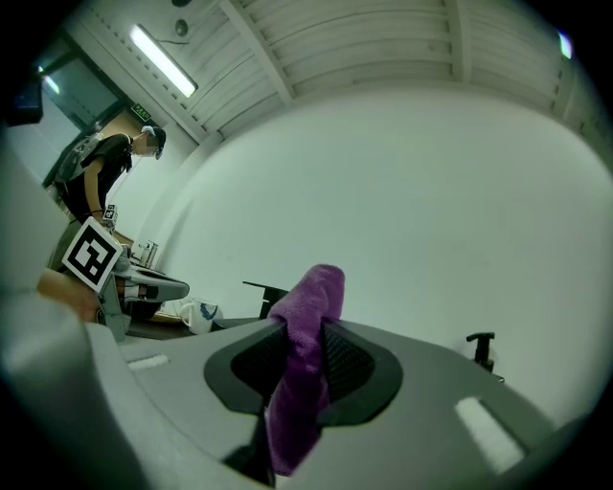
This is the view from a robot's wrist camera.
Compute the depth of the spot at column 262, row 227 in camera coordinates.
0.441 m or so.
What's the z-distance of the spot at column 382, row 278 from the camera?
The depth is 0.249 m.
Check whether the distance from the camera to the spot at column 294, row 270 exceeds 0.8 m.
No
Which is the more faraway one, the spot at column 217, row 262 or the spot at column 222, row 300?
The spot at column 217, row 262, I'd say.
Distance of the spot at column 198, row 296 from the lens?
Roughly 0.428 m from the viewpoint.
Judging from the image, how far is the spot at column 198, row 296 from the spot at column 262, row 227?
It comes to 0.344 m.
